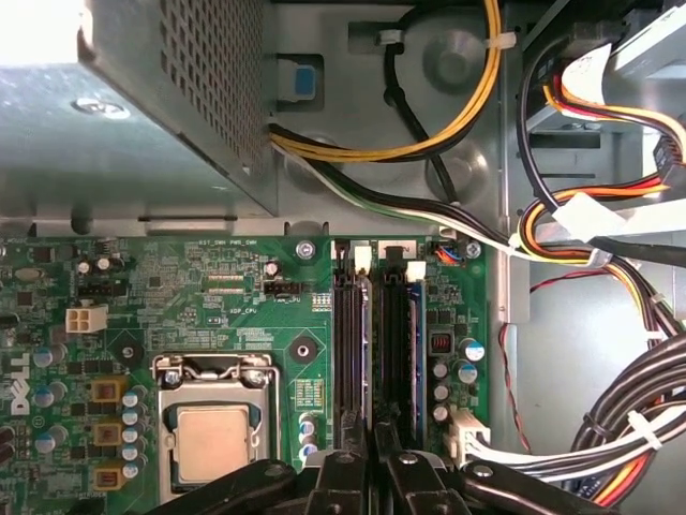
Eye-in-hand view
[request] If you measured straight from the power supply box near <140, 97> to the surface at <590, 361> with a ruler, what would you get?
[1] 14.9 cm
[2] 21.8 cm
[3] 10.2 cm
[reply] 2
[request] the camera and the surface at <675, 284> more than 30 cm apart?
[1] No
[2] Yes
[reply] 1
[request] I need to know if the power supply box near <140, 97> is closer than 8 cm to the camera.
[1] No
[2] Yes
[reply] 2
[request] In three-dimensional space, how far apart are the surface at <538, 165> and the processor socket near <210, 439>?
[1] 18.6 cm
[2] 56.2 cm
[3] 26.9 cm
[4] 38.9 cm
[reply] 1
